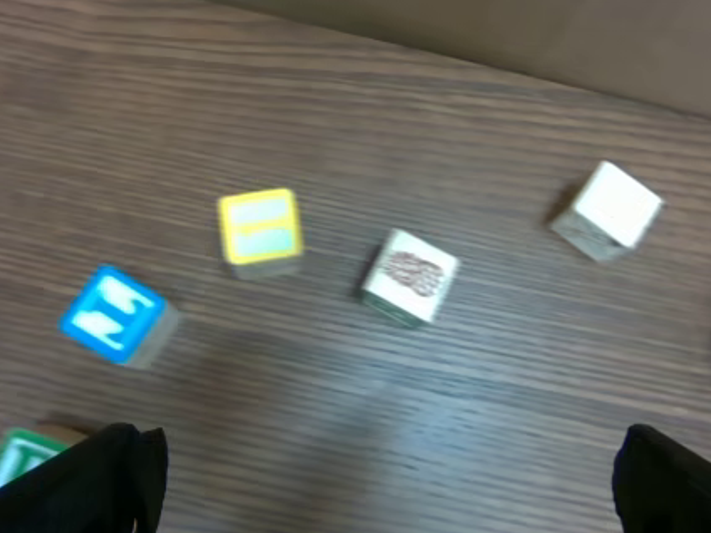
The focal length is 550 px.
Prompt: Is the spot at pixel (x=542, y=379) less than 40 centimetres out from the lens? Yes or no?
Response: yes

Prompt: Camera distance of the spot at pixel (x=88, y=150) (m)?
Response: About 0.266 metres.

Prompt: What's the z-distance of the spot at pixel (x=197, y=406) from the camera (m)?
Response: 0.239 metres.

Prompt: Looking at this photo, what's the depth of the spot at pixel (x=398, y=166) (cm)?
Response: Maybe 27.5 centimetres.

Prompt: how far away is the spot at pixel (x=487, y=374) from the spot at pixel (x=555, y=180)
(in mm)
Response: It comes to 108 millimetres.

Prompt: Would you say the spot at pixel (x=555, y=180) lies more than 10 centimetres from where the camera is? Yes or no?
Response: yes

